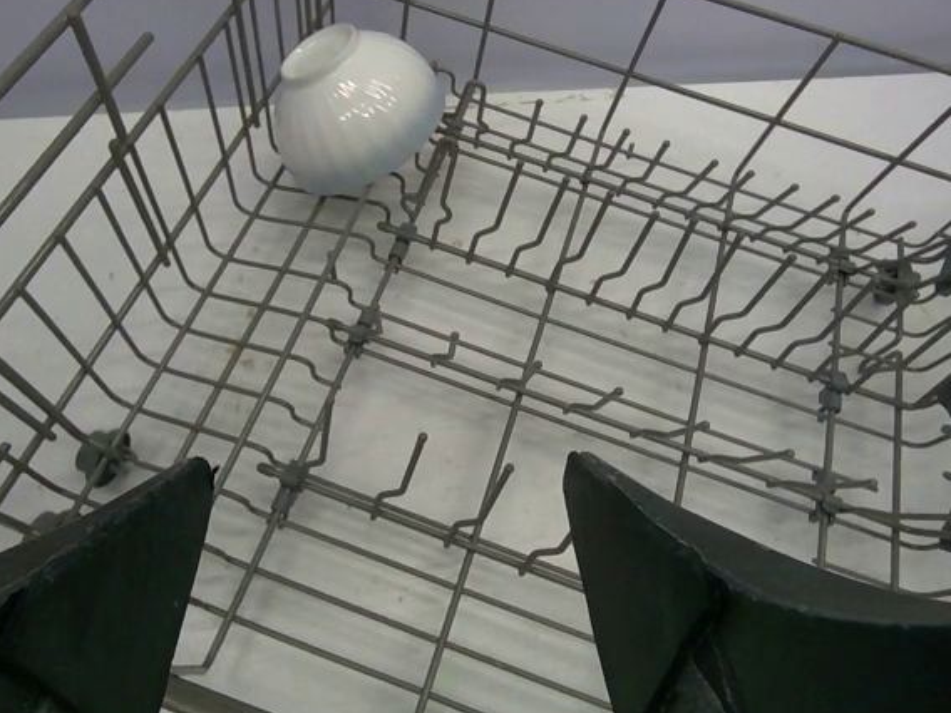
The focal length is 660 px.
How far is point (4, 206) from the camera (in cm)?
23.8
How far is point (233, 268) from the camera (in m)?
0.455
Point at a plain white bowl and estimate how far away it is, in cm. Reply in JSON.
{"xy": [360, 102], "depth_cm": 39.5}
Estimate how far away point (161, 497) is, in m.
0.120
